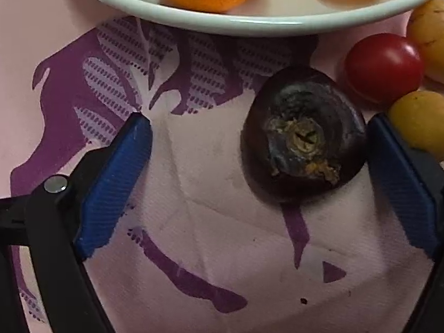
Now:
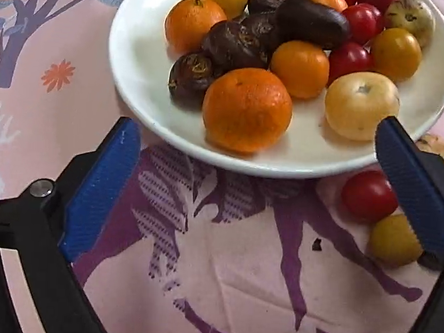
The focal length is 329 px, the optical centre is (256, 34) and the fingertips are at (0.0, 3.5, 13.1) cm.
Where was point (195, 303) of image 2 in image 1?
[156, 233]
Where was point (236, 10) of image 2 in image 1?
out of view
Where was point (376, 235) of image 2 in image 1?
[394, 116]
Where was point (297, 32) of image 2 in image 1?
out of view
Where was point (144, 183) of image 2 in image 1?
[90, 72]
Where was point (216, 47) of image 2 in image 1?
out of view
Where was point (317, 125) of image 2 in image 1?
out of view
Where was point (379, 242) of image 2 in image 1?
[399, 125]
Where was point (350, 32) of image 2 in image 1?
out of view
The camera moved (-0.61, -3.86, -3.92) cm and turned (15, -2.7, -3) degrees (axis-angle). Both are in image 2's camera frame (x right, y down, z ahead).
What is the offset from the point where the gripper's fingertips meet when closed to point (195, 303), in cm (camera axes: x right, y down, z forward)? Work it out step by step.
Match in image 1: (156, 233)
Lens distortion: too large to triangulate
Estimated depth ≈ 11.6 cm
Right of the camera ≈ -3.0 cm
Down from the camera ≈ 12.9 cm
Offset = (right, down, depth) - fingertips = (-3.0, 12.9, 11.6) - (0.0, 3.5, 13.1) = (-3.0, 9.4, -1.5) cm
Between the fingers? no
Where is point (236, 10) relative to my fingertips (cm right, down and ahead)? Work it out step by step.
Match in image 1: out of view, so can't triangulate
Estimated depth ≈ 26.1 cm
Right of the camera = (x - centre x) × depth / focal length = (236 - 256) × 26.1 / 329 = -1.6 cm
Down from the camera = (y - centre y) × depth / focal length = (10 - 34) × 26.1 / 329 = -1.9 cm
Offset = (right, down, depth) - fingertips = (-1.6, -1.9, 26.1) - (0.0, 3.5, 13.1) = (-1.6, -5.4, 13.0) cm
Between the fingers? no
